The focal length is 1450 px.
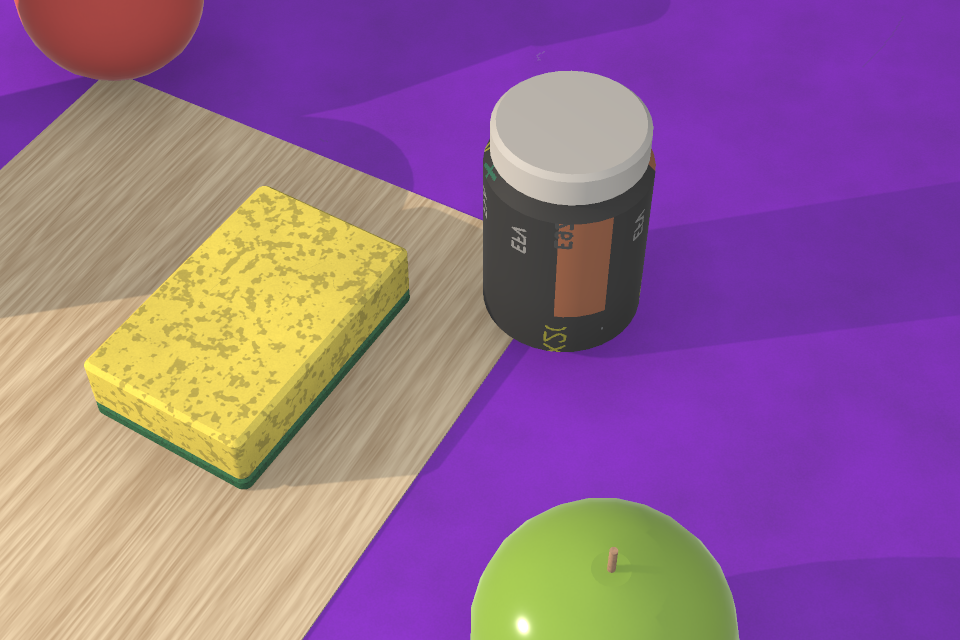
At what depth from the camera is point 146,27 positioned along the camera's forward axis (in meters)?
0.627

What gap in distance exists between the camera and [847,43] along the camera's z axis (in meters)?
0.689

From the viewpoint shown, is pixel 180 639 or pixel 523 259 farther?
pixel 523 259

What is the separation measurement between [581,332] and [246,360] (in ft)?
0.414

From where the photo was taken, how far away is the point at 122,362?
1.732 feet

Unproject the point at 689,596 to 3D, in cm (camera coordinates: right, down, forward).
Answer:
(6.1, 8.0, 42.1)

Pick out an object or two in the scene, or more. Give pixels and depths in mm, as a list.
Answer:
- jar (566, 209): 506 mm

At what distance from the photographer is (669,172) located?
2.079 ft

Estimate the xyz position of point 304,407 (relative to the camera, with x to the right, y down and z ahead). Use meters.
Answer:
(-0.065, 0.032, 0.539)

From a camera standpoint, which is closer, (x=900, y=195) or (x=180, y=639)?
(x=180, y=639)

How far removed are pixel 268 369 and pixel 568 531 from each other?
0.146 m

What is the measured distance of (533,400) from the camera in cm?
55.4

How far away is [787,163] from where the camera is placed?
637 millimetres

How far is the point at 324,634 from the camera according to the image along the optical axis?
491mm

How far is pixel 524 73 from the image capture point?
67.6 centimetres

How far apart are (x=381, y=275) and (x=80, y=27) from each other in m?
0.183

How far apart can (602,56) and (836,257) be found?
0.156 m
